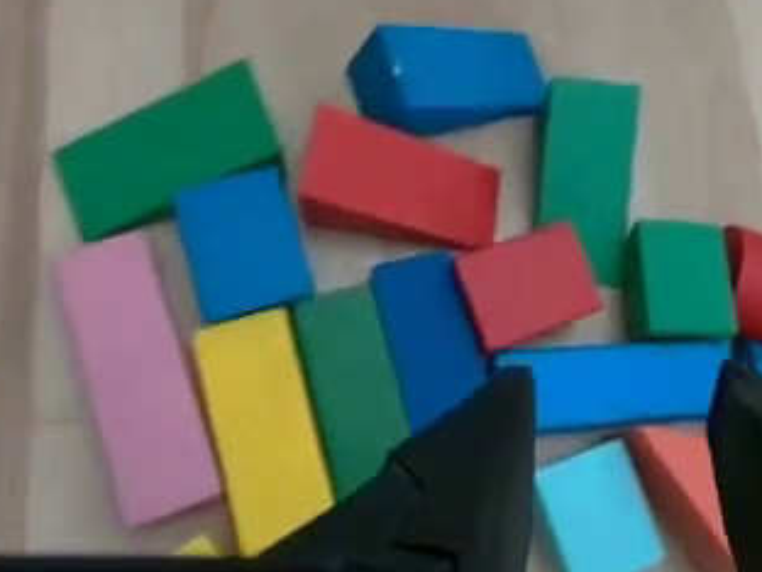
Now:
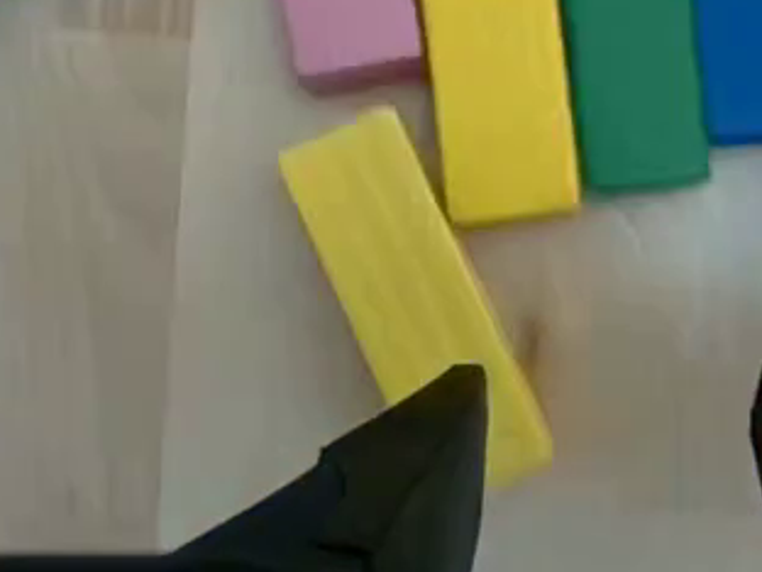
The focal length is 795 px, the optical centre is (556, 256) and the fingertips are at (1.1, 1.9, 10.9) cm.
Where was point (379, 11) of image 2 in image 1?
[184, 460]
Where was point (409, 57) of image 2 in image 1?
[210, 496]
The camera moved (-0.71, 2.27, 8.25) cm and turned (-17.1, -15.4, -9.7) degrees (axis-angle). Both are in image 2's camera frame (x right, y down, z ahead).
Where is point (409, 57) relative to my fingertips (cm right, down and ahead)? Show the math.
Match in image 1: (210, 496)
Lens distortion: small
With the camera's turn undone = (210, 496) rotated by (17.1, 15.4, 9.7) degrees = (438, 206)
Parallax in y = 206 - 57 = 149 px
Pixels from centre = 206 - 256 = -50 px
Depth = (focal length · move down - pixels from centre · move ahead) / parallax = (795 · 2.27 - (-50) · 8.25) / 149 = (1804.65 - (-412.5)) / 149 = 2217.15 / 149 = 14.9 cm
Right of the camera = (x - centre x) · depth / focal length = (409 - 556) · 14.9 / 795 = -2.8 cm
Down from the camera = (y - centre y) · depth / focal length = (57 - 256) · 14.9 / 795 = -3.7 cm
From the fingertips = (right, down, depth) - fingertips = (-2.8, -3.7, 14.9) - (1.1, 1.9, 10.9) = (-3.9, -5.6, 4.0) cm
Would closing now pinch that exact spot? no
